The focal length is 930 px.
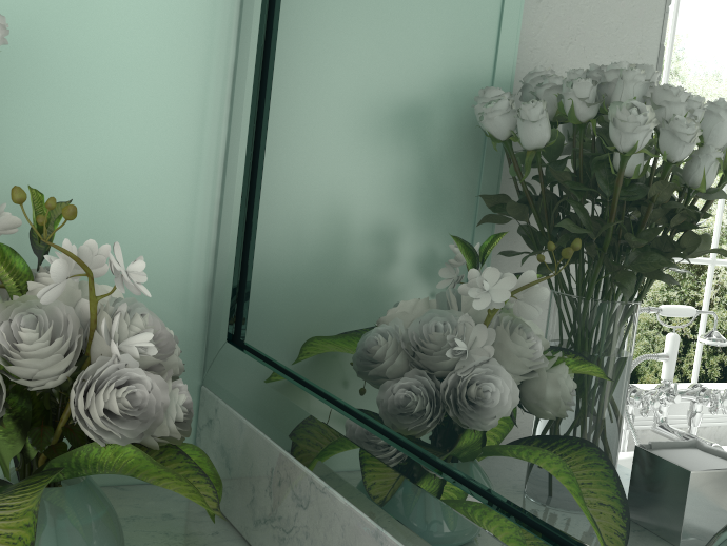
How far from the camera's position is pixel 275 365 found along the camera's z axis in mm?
1078

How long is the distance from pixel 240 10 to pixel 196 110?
0.46ft

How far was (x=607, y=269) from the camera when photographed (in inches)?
23.8

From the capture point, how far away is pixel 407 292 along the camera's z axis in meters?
0.83

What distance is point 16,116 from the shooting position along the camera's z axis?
111cm

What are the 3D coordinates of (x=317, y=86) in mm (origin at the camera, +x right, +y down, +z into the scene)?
(-50, -202, 1017)

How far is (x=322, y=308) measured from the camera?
98 cm

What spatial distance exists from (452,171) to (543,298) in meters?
0.16

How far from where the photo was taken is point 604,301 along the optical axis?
23.8 inches

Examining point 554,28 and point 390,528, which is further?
point 390,528

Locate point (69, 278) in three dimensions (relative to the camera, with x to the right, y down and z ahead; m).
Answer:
(-0.29, 0.01, 0.94)

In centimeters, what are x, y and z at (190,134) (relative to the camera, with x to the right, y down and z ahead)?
(-22, -18, 121)

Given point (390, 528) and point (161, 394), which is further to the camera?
point (161, 394)

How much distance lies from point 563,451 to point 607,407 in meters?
0.05

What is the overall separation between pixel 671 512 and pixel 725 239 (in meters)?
0.16

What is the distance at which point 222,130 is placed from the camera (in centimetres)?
123

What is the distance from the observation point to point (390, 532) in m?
0.81

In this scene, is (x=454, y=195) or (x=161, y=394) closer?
(x=454, y=195)

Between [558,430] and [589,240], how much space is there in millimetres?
132

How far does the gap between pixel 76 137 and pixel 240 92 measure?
0.68 ft

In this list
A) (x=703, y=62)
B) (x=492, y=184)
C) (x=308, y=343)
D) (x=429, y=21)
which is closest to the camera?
(x=703, y=62)

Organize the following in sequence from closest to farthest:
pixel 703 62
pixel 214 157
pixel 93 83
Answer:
1. pixel 703 62
2. pixel 93 83
3. pixel 214 157

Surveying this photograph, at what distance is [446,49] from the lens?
790mm
